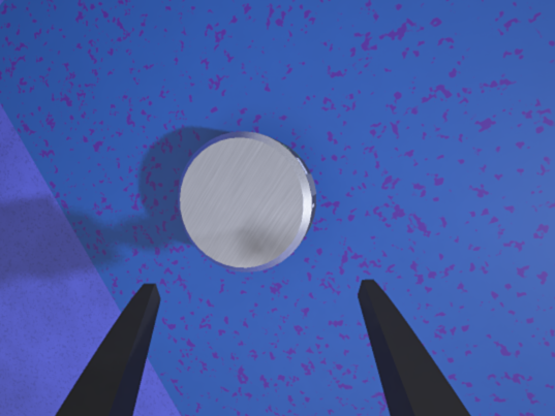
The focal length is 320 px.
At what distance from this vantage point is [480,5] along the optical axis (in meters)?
0.181

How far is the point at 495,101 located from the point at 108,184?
0.873 ft

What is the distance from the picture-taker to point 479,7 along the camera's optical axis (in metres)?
0.181

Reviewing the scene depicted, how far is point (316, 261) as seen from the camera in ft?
0.710

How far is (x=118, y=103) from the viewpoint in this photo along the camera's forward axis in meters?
0.237

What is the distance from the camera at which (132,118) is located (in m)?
0.235

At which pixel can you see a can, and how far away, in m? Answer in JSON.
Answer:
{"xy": [246, 200], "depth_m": 0.186}

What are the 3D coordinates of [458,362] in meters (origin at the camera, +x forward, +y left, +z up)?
(0.204, -0.111, -0.096)

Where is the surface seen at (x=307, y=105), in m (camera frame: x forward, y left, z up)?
(0.206, -0.019, 0.066)

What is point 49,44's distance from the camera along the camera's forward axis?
245 mm

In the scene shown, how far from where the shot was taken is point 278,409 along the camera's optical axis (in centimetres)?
23.5

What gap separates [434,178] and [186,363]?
223mm

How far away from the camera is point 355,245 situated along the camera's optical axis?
210 millimetres

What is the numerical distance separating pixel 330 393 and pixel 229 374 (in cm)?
7.4
